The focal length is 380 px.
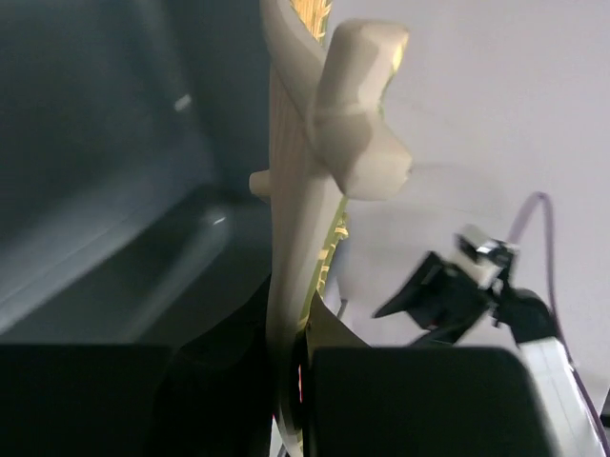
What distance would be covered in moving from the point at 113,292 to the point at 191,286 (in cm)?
8.9

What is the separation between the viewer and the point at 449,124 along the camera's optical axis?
0.603 meters

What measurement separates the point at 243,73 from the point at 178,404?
35.6cm

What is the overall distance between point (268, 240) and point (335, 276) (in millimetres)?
459

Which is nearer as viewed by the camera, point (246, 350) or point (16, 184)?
point (246, 350)

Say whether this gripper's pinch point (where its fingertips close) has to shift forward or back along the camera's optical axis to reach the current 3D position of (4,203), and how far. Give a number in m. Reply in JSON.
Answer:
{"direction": "forward", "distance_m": 0.083}

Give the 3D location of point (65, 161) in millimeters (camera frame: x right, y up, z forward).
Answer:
(-174, 51, 269)

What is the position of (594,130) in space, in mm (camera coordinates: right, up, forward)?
(420, 147, 537)

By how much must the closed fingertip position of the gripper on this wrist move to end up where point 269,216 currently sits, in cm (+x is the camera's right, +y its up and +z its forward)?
(-3.4, 3.4, 27.1)

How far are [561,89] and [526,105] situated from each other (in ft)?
0.149

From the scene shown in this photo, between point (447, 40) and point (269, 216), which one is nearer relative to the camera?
point (269, 216)

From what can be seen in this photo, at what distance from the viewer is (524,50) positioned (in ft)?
1.695

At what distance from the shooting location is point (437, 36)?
54.4 cm

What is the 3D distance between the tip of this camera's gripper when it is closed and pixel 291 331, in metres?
0.065

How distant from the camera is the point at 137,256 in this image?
33.0 centimetres

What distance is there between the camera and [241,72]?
0.348m

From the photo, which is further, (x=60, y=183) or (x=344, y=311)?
(x=344, y=311)

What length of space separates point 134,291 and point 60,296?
0.219 feet

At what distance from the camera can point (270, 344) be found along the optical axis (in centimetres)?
8.4

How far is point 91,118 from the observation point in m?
0.289

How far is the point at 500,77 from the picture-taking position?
544 millimetres

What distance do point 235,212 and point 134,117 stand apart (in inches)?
5.94

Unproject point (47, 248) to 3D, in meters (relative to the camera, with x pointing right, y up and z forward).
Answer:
(-0.180, -0.012, 0.258)

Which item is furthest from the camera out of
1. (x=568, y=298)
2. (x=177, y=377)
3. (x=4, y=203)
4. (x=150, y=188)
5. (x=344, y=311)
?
(x=344, y=311)

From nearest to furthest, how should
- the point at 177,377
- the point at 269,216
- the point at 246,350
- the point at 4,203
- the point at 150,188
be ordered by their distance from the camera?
the point at 177,377 → the point at 246,350 → the point at 4,203 → the point at 150,188 → the point at 269,216

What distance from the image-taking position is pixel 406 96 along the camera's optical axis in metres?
0.604

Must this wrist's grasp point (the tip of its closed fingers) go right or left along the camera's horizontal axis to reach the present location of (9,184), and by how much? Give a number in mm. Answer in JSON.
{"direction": "left", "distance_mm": 181}
